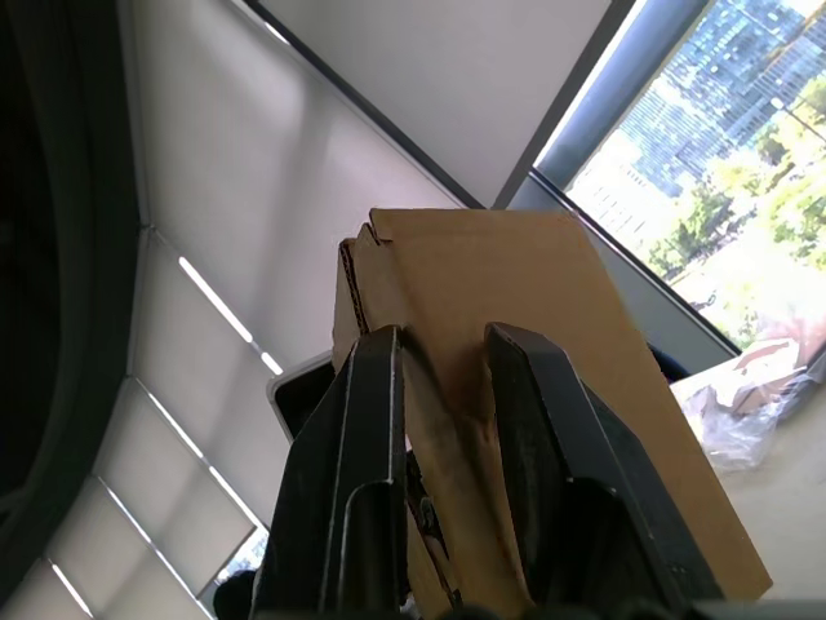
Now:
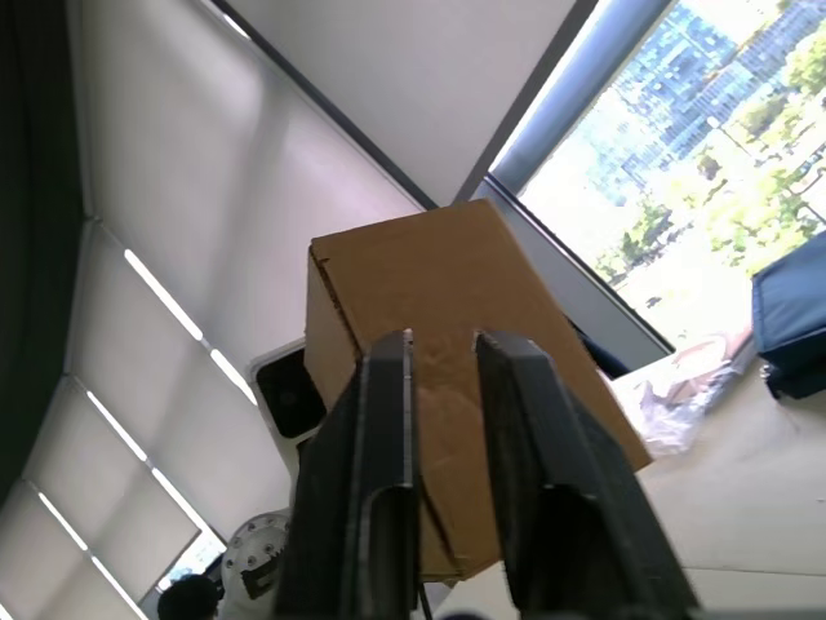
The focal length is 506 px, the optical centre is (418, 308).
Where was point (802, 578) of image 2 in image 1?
out of view
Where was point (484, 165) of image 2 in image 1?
[528, 161]
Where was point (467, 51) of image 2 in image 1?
[508, 43]
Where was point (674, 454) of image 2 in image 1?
[742, 469]
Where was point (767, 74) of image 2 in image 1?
out of view
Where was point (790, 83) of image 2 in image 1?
out of view
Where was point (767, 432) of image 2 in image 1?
out of view
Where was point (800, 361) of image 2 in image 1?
out of view
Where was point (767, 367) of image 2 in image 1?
out of view
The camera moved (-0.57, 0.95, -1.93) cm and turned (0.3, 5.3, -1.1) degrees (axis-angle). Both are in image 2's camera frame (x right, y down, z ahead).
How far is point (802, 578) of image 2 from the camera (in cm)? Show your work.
Match in image 1: out of view, so can't triangulate
Depth ≈ 31.1 cm
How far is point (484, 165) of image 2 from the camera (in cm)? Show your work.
Match in image 1: (528, 161)
Lens distortion: small
With the camera's turn undone = (528, 161) rotated by (-0.3, -5.3, 1.1) degrees = (482, 168)
Parallax in y = 168 − 165 = 3 px, too small to triangulate
Depth ≈ 118.9 cm
